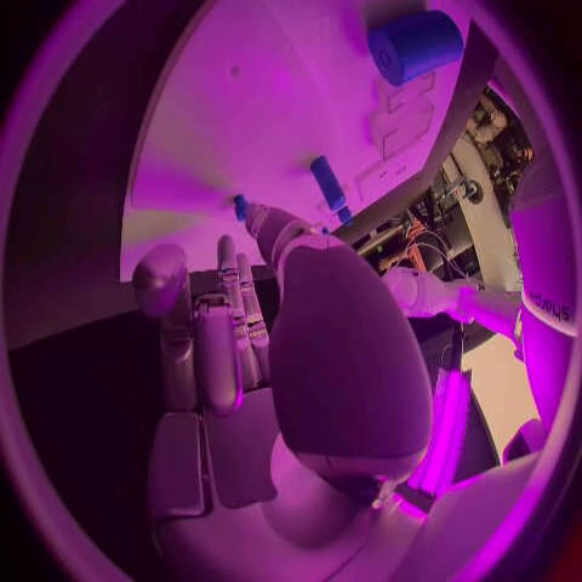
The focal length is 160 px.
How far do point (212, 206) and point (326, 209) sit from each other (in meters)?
0.18

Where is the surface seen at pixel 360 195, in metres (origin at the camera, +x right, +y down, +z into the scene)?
(0.129, -0.131, 0.251)

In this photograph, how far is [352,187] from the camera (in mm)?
214

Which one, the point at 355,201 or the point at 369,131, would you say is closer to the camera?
the point at 369,131

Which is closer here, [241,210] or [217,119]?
[217,119]

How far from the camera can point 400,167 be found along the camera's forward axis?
0.662 feet

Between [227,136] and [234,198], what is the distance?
54 millimetres

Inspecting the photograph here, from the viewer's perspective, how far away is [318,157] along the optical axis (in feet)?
0.43

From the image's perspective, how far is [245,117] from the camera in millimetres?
74

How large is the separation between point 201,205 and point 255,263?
0.20m

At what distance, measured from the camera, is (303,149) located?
0.12m

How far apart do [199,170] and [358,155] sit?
0.541 feet

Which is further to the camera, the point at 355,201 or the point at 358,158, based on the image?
the point at 355,201

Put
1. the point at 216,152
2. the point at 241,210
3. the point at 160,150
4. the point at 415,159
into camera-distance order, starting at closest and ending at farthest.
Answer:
the point at 160,150
the point at 216,152
the point at 241,210
the point at 415,159

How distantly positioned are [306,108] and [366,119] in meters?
0.07

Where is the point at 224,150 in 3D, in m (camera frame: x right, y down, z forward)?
(-0.040, -0.072, 0.087)

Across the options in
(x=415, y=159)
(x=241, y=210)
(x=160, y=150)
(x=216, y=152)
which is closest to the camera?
(x=160, y=150)

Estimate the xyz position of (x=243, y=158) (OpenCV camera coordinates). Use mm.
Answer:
(-31, -75, 100)

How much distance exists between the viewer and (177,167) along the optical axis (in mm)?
77

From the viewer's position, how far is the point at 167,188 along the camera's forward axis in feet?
0.28

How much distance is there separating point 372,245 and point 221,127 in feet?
5.92

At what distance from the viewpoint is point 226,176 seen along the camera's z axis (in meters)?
0.11

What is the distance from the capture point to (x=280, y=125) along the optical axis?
9.0 centimetres
